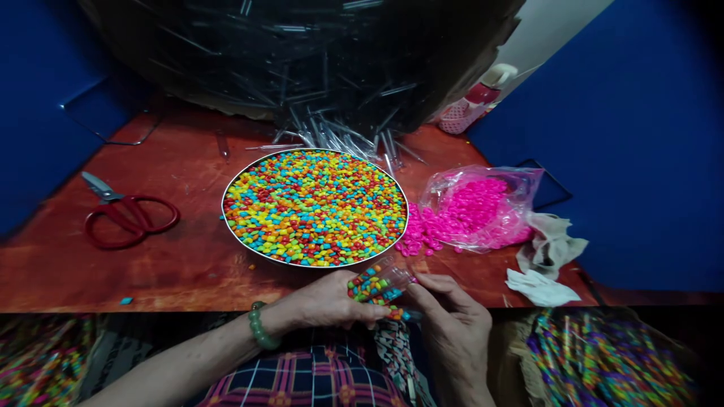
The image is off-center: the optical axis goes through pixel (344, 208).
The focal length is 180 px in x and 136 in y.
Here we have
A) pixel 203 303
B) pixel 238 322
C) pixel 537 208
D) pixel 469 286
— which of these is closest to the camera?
pixel 238 322

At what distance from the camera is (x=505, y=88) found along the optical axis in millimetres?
467

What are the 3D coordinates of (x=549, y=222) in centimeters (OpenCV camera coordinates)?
(40.0, 3.7, 34.6)

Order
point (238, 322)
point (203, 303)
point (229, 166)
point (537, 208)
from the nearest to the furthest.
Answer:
point (238, 322) < point (203, 303) < point (229, 166) < point (537, 208)

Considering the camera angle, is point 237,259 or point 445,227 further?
point 445,227

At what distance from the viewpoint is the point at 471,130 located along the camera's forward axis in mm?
576

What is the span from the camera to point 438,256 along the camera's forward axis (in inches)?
12.67

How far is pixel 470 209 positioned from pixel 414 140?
12.48 inches

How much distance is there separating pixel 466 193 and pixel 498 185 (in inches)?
3.09

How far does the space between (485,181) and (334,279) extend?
42.8cm

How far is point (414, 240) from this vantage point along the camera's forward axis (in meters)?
0.32

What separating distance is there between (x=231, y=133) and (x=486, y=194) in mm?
587

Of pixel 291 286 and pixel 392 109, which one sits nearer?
pixel 291 286

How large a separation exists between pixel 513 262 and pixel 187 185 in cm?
63.3

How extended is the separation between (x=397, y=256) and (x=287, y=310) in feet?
0.66

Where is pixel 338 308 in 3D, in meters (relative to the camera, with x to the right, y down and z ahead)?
(-0.007, 0.127, 0.169)

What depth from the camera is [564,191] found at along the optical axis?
1.259ft

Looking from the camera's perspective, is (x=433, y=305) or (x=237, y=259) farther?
(x=237, y=259)

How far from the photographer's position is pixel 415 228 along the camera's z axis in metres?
0.33

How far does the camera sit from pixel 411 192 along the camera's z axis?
40.2 cm

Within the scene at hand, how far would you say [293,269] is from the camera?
258 mm

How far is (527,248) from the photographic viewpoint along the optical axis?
362 mm

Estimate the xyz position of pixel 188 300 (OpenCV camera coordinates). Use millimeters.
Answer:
(-196, 152, 220)
